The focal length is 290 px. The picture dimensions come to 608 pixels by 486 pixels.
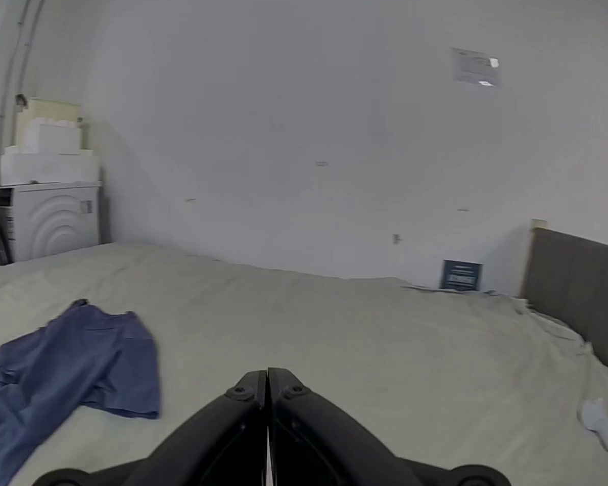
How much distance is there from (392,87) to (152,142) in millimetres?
1226

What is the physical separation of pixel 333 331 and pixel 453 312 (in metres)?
0.43

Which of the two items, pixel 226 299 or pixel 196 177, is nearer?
pixel 226 299

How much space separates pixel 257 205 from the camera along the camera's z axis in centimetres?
129.0

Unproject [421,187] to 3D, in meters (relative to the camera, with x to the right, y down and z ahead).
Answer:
(0.486, -0.228, 1.127)

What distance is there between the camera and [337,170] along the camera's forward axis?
3.907ft

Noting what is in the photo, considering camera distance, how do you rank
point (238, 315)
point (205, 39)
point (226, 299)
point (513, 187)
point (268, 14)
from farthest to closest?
point (205, 39)
point (268, 14)
point (513, 187)
point (226, 299)
point (238, 315)

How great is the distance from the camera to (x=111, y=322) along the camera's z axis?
56.9 centimetres

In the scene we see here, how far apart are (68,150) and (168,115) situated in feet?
1.94

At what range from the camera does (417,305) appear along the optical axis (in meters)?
0.90

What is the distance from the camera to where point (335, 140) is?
1.17 m

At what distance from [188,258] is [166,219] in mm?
338

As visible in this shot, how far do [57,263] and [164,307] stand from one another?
0.65 metres

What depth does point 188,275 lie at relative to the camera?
983mm

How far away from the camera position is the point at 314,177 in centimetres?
121.6

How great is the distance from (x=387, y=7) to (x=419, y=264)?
116.1 cm

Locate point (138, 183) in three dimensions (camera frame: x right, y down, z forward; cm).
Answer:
(-91.9, -33.9, 142.5)

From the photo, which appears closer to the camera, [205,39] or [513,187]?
[513,187]

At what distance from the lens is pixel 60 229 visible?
1115 millimetres

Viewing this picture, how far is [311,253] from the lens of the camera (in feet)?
4.15

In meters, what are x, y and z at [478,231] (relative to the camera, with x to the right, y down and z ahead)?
(0.738, -0.050, 1.095)

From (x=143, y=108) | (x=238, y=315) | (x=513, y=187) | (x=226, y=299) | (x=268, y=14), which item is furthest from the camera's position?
(x=143, y=108)
